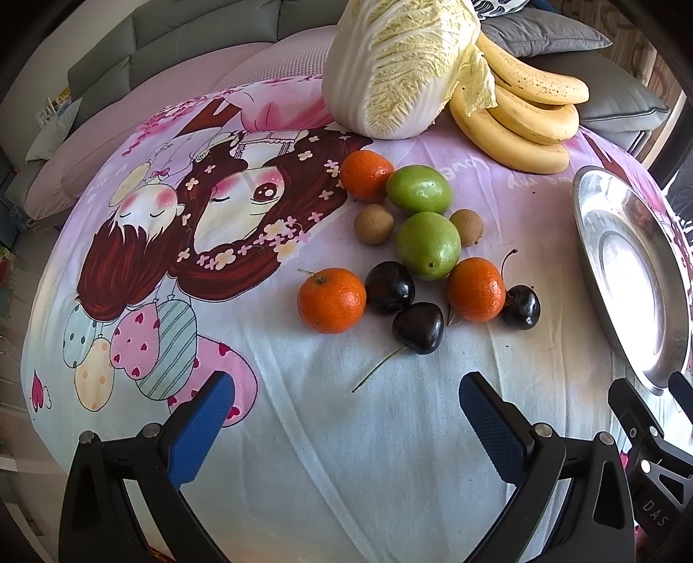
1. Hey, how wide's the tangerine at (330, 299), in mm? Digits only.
36
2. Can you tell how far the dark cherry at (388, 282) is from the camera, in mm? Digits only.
143
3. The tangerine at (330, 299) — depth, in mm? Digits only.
132
